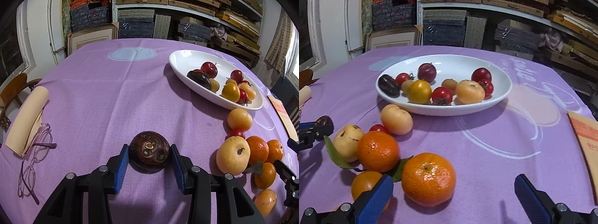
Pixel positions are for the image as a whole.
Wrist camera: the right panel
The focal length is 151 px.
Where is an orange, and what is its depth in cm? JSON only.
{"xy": [428, 178], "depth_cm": 10.9}
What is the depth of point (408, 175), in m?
0.111
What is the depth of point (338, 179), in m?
0.135
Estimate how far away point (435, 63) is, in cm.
34.9
